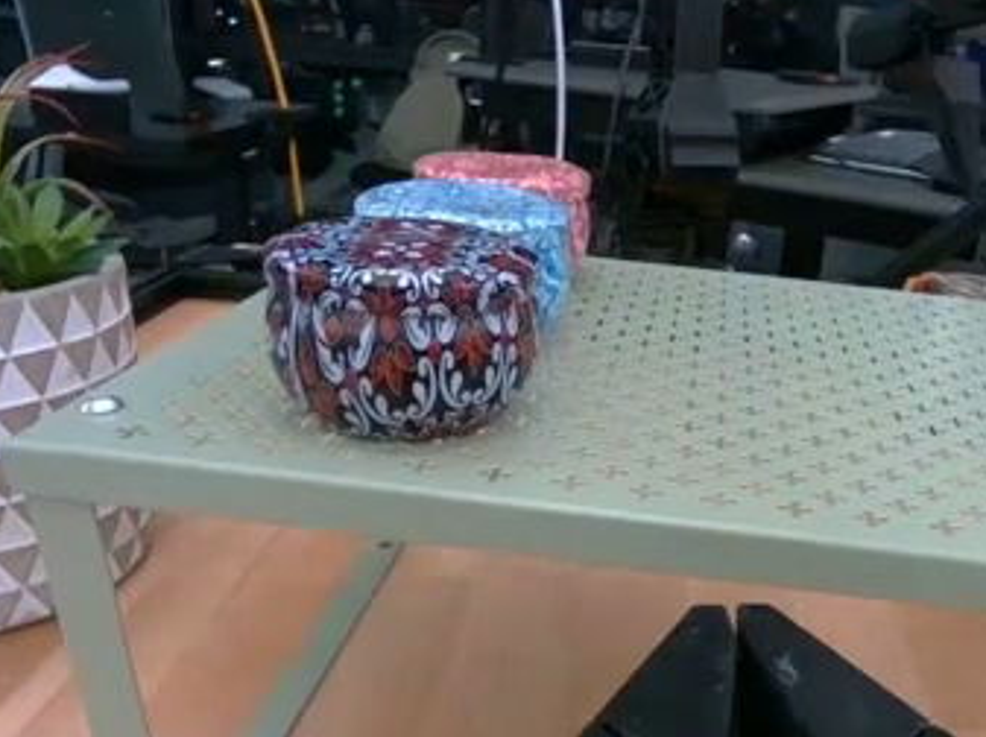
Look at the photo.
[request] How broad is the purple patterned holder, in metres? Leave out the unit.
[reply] 0.054
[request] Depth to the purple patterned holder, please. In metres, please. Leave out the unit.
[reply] 0.182
